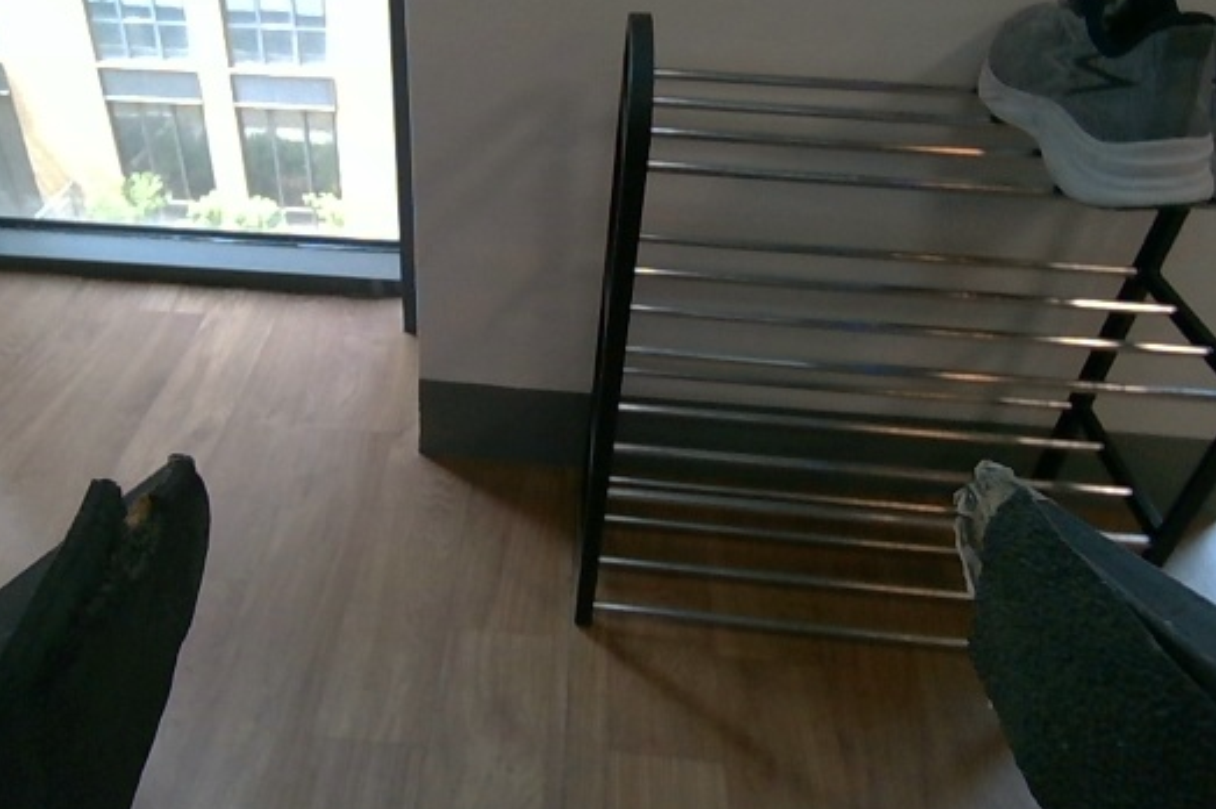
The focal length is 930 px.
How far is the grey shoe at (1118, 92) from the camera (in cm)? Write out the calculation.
Real size: about 13.8 cm
Edges: (980, 92), (1205, 92)
Apparent size = 1205 - 980 = 225 px
Depth = focal length * real size / apparent size = 930 * 13.8 / 225 = 57.0 cm
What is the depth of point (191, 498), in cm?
9.3
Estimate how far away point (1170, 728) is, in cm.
7.1
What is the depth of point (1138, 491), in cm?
73.5
